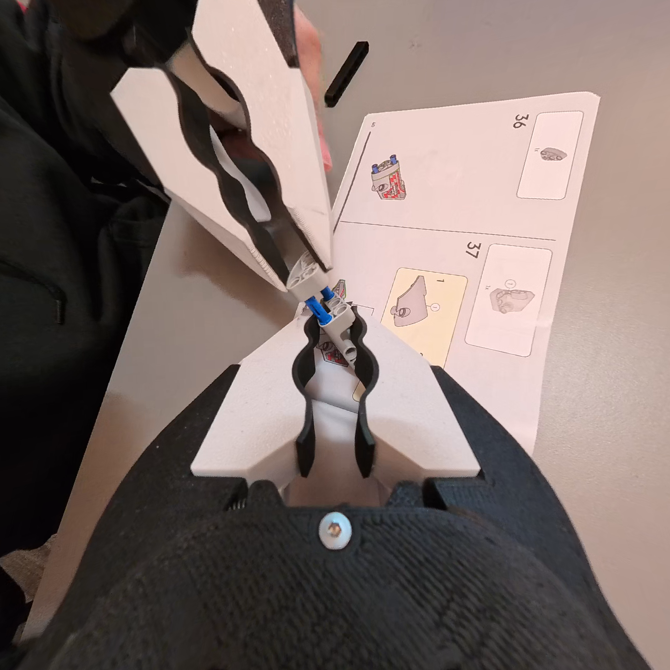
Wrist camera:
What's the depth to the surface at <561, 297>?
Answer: About 12.6 cm.
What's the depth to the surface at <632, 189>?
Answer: About 12.9 cm.
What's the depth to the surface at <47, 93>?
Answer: About 24.2 cm.
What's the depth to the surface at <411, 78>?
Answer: About 19.5 cm.
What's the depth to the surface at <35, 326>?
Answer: About 18.4 cm.
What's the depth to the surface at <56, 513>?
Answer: About 21.3 cm.
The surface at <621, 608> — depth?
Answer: Around 9.4 cm.
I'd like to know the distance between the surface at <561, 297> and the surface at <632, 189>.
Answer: My estimate is 6.1 cm.
